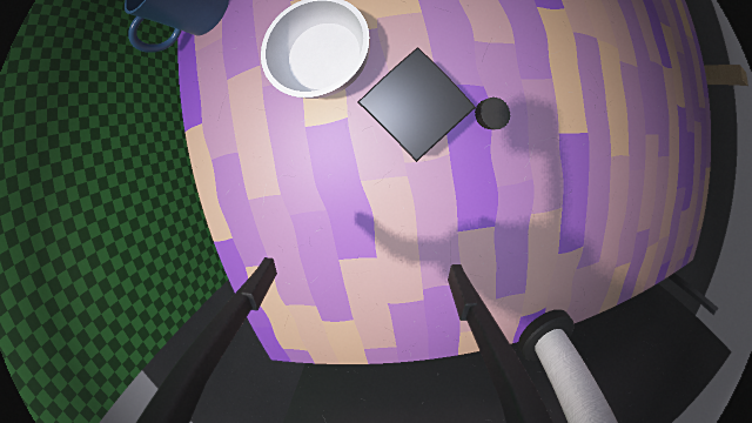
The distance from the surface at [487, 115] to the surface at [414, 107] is 3.1 inches.
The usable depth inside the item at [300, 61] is 1.4 inches.
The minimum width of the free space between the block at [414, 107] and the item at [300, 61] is 0.8 inches.
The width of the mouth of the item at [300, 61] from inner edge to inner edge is 3.3 inches.
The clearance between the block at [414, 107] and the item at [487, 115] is 0.7 inches.
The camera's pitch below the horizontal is 72 deg.
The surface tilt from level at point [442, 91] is 0 deg.
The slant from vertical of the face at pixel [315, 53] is 90 deg.
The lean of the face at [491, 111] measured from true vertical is 90 deg.
